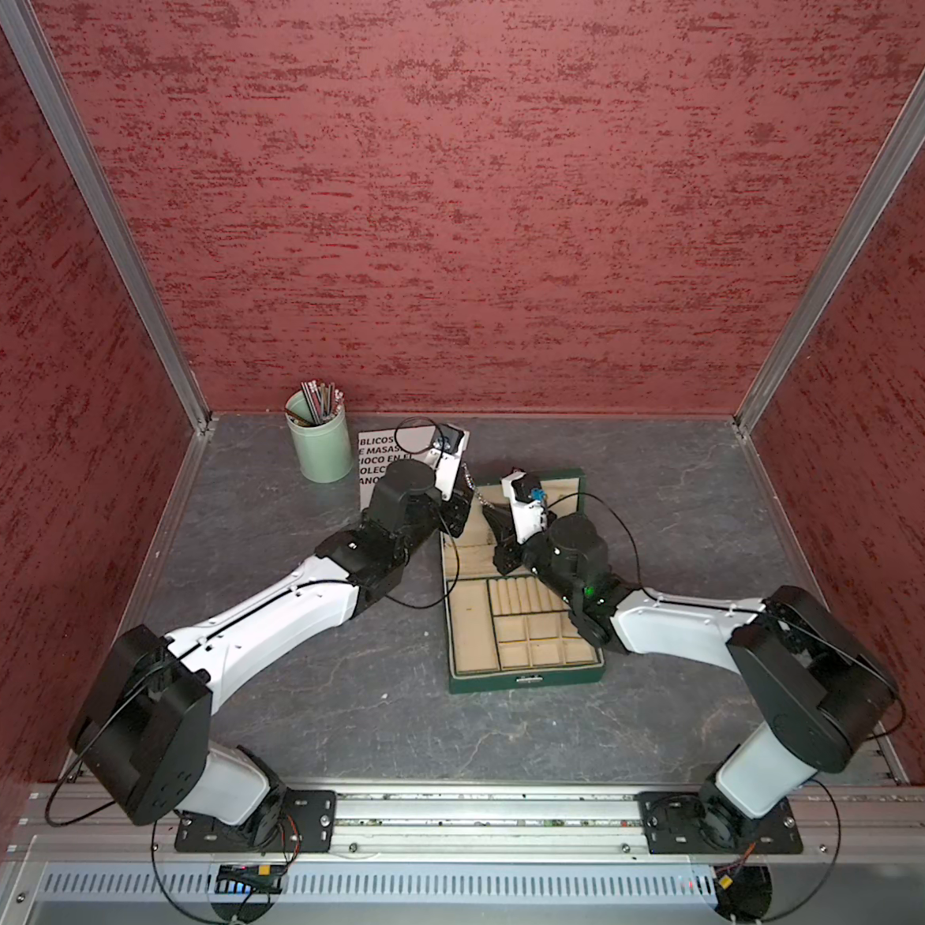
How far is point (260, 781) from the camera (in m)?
0.63
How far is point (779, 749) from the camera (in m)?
0.54
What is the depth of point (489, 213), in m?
0.92
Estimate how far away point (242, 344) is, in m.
1.13
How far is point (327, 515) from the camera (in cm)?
107.5
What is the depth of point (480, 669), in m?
0.84
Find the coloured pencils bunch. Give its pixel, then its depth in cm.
(321, 402), 106.3 cm
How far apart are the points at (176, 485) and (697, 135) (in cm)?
111.5
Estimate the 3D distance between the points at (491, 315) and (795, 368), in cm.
60.5
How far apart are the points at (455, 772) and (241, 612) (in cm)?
45.9
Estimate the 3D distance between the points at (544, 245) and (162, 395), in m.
0.78
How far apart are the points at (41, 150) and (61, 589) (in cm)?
61.4
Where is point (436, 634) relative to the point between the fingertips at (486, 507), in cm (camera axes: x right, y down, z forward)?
-7.7, 20.8, 4.8
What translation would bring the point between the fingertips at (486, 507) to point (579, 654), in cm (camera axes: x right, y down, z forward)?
13.7, 21.7, -2.5
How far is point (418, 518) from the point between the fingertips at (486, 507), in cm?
26.0
